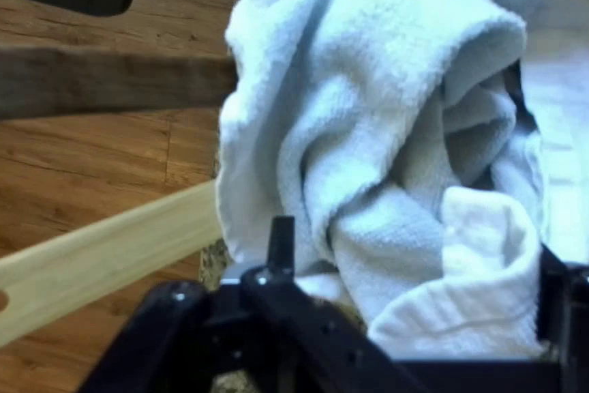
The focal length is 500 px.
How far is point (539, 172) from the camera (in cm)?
15.3
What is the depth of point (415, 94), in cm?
13.7
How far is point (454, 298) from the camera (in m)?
0.13
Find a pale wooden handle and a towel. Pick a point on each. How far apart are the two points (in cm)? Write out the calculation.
Pale wooden handle: at (71, 269), depth ≈ 16.6 cm
Towel: at (374, 119), depth ≈ 14.8 cm
Gap across the image ≈ 10.9 cm
Depth gap = 16.6 − 14.8 = 1.8 cm
Straight-line distance = √(gap across the image² + depth gap²) = √(10.9² + 1.8²) = 11.0 cm
